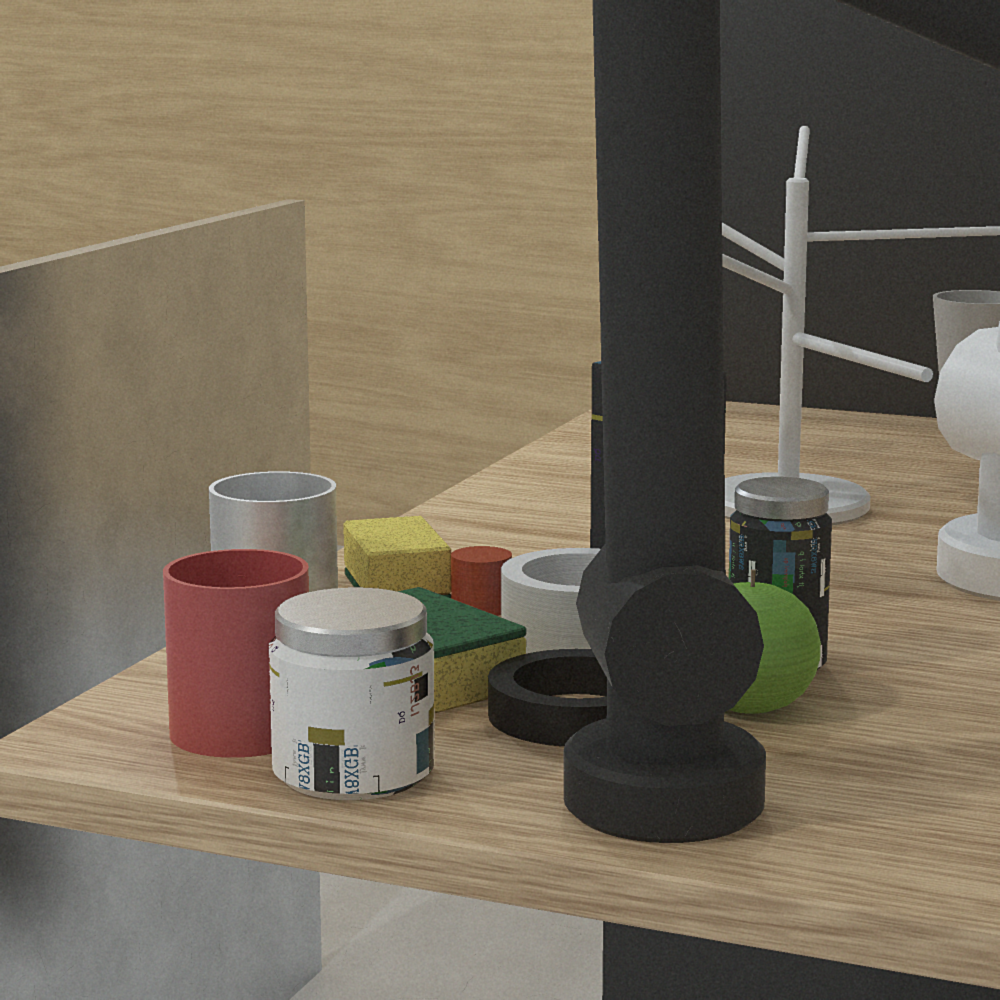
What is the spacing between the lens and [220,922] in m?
2.320

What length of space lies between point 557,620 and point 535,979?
122.1cm

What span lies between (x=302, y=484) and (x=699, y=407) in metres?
0.466

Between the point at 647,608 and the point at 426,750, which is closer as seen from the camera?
the point at 647,608

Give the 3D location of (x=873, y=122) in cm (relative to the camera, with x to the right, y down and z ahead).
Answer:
(34.5, -34.9, 207.8)

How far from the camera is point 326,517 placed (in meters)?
1.457

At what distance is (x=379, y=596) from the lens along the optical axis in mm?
1228

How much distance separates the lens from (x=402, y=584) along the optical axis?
1528mm

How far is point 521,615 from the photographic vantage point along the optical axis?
1.421 m

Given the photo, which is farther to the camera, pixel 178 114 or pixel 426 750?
pixel 178 114

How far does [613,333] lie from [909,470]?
0.865m

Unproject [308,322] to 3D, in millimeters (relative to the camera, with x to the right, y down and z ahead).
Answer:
(-361, -335, 4243)

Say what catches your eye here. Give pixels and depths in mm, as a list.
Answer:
- cylinder [478, 576]: 1503 mm
- mug [224, 646]: 1239 mm

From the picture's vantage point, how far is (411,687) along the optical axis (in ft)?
3.896

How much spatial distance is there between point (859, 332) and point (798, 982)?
680mm

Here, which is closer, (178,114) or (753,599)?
(753,599)

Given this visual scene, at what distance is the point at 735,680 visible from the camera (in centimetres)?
112.5

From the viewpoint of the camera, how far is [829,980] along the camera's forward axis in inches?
90.40
